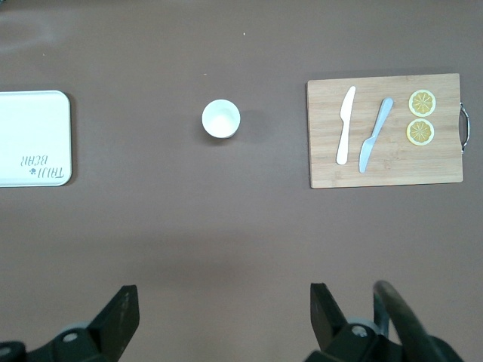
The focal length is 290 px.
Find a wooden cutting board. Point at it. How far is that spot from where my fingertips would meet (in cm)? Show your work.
Where the fingertips would meet: pixel (224, 288), depth ≈ 16.4 cm
Wooden cutting board: pixel (398, 162), depth ≈ 63.9 cm
Forward = object depth − fingertip depth = 63.9 − 16.4 = 47.5 cm
Right of the fingertips ≈ 35.1 cm
Down from the fingertips ≈ -10.3 cm
Distance = √(forward² + right² + down²) = √(47.5² + 35.1² + (-10.3)²) = 60.0 cm
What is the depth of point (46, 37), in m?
0.678
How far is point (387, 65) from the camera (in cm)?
64.9
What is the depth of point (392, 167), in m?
0.639
